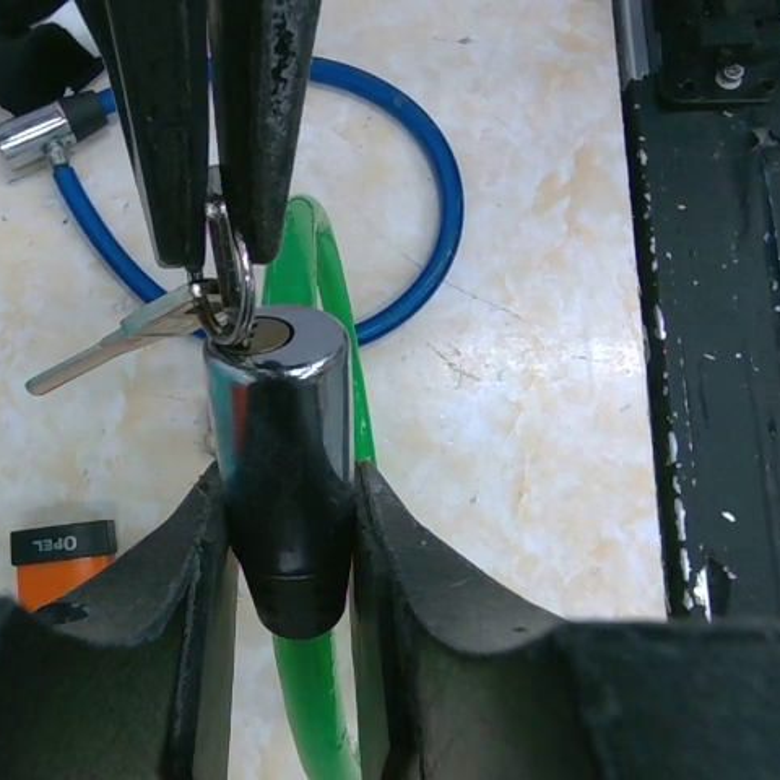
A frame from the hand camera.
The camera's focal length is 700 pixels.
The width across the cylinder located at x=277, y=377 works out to 20 mm.
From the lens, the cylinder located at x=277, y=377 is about 92 mm away.
